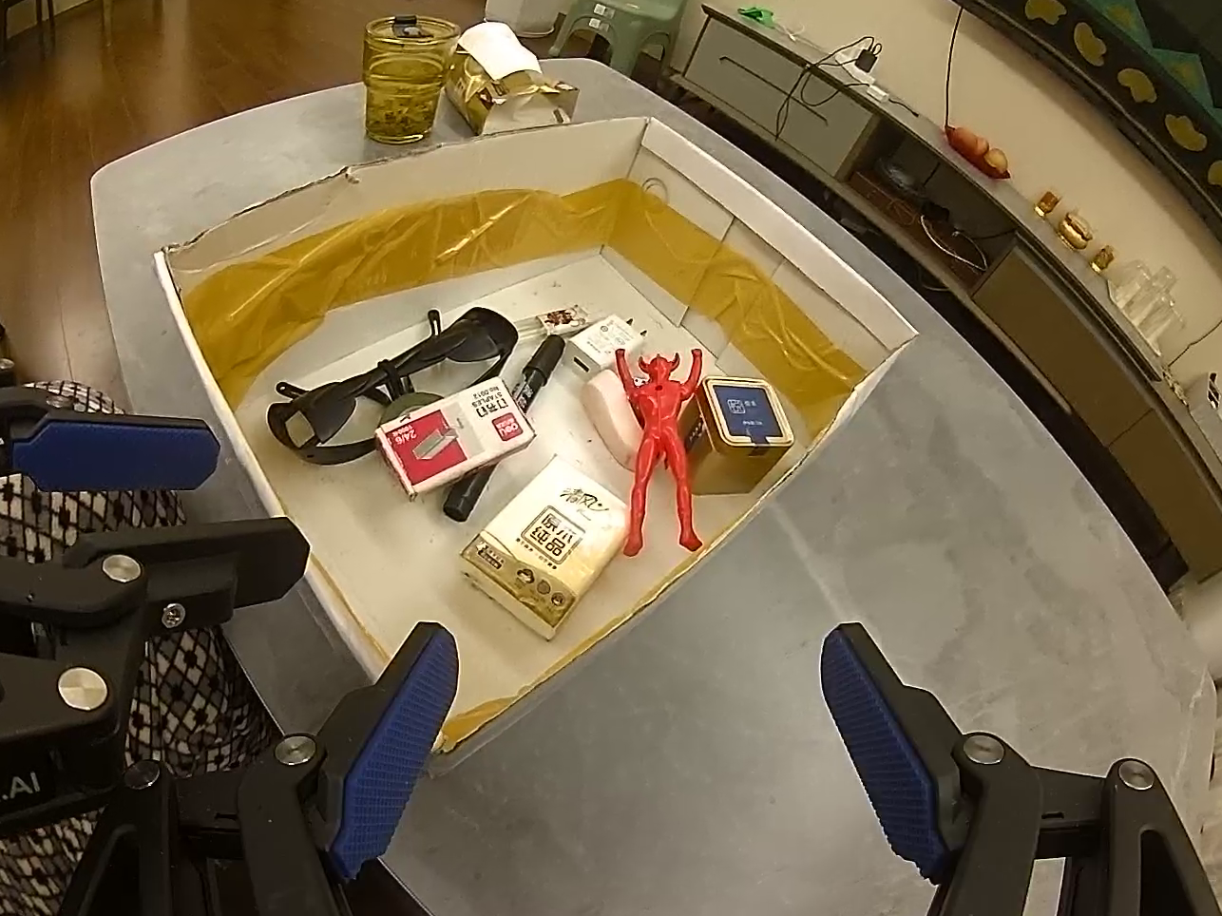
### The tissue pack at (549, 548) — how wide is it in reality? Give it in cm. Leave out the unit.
5.4

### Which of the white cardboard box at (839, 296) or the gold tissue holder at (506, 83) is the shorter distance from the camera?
white cardboard box

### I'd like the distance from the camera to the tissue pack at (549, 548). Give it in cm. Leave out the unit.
25.9

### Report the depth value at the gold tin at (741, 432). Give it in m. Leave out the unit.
0.303

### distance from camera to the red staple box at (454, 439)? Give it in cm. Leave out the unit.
26.6

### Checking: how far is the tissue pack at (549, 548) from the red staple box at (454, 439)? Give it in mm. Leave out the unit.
68

